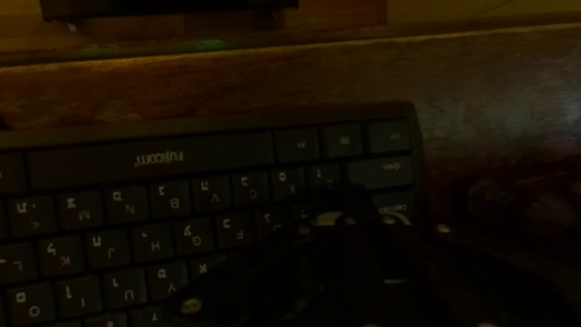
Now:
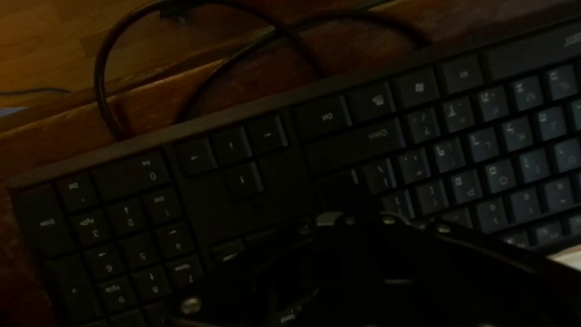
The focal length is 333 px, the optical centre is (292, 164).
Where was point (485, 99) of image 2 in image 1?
[23, 209]
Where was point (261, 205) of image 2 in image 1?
out of view
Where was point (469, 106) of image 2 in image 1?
[0, 214]
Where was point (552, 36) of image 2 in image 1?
[119, 152]
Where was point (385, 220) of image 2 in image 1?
on the gripper
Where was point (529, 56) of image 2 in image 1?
[88, 170]
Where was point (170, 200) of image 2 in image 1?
out of view
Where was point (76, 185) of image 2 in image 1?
out of view
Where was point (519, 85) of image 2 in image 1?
[70, 200]
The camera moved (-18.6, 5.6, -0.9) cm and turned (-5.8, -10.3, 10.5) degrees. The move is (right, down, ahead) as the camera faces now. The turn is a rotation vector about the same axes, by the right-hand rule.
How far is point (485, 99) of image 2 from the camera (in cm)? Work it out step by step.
In image 1: (23, 209)
Lens distortion: small
Without the rotation = (23, 209) rotated by (5.8, 10.3, -10.5) degrees = (121, 209)
Parallax in x = 121 - 485 = -364 px
Pixels from centre = 121 - 292 = -171 px
Depth = (focal length × move right - pixels from centre × move ahead) / parallax = (333 × (-18.6) - (-171) × (-0.9)) / (-364) = (-6193.8 - 153.9) / (-364) = -6347.7 / (-364) = 17.4 cm
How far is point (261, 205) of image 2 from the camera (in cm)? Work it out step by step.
In image 1: out of view, so can't triangulate
Depth by eye ≈ 17.7 cm
